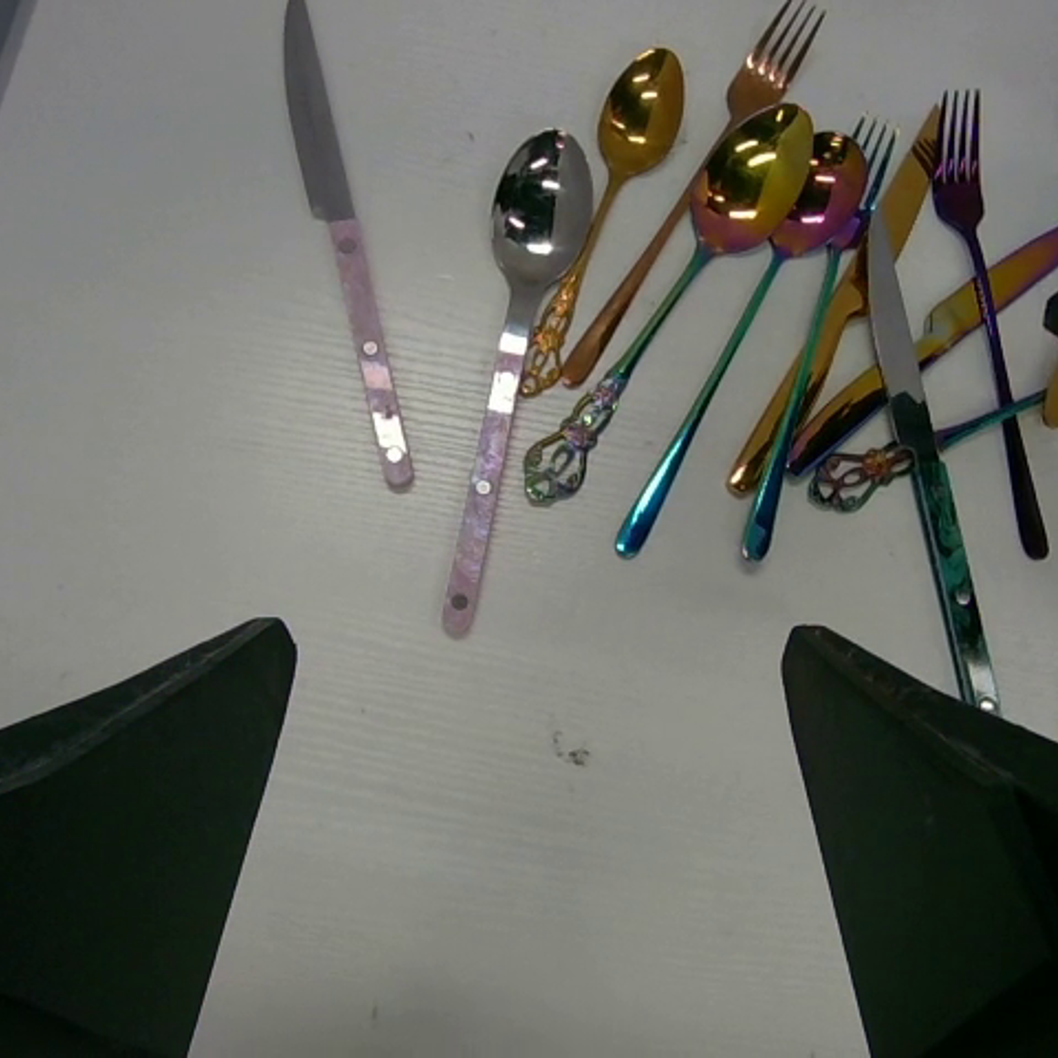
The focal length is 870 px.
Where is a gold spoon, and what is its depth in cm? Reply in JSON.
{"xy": [644, 109], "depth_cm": 36.5}
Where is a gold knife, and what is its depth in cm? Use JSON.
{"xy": [902, 199], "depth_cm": 38.9}
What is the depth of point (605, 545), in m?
0.349
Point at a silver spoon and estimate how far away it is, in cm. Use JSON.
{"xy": [541, 214], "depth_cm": 34.7}
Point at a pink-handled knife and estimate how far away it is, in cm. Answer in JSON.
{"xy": [316, 133], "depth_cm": 36.5}
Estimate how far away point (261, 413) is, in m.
0.344
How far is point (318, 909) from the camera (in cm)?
31.5
